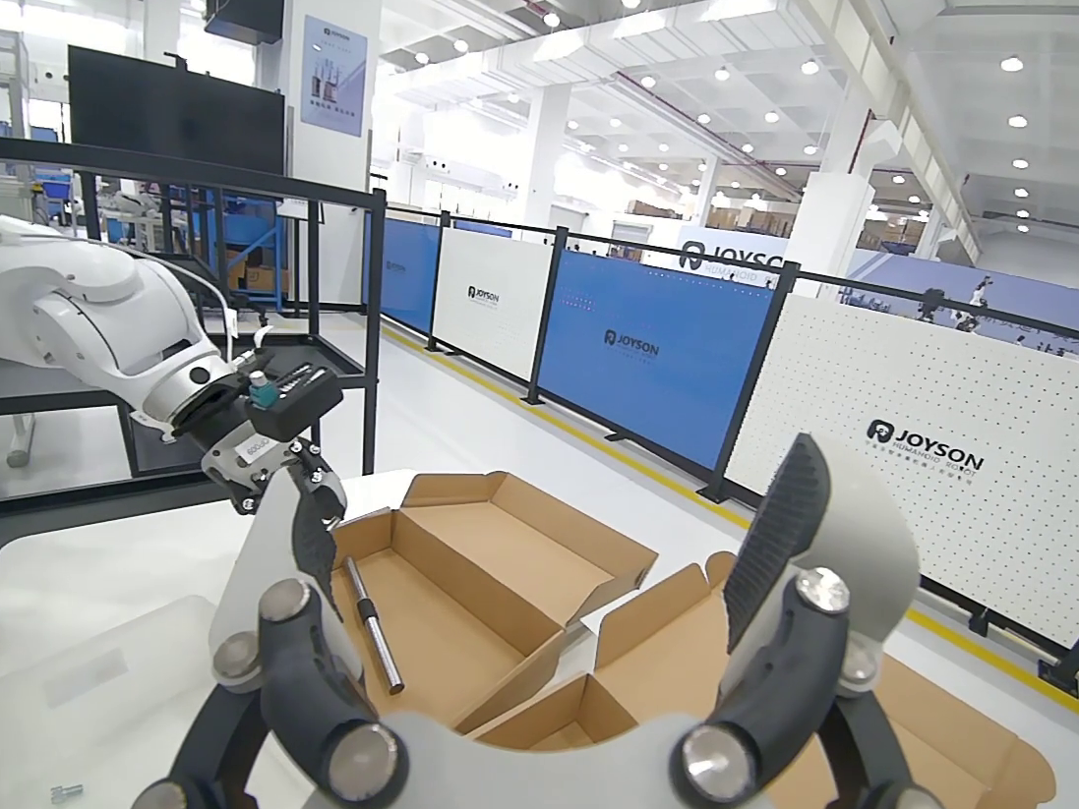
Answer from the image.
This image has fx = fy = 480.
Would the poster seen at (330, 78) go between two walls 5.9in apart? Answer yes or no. no
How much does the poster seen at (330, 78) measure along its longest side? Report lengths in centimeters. close to 55.6cm
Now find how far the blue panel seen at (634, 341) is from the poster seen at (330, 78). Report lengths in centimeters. Best guess: 225.3cm.
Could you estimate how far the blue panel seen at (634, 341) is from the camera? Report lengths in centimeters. Roughly 234.5cm from the viewpoint.
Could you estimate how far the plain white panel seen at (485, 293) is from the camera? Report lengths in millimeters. Around 3109mm.
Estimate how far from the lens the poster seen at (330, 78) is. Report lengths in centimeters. 252.8cm, roughly.
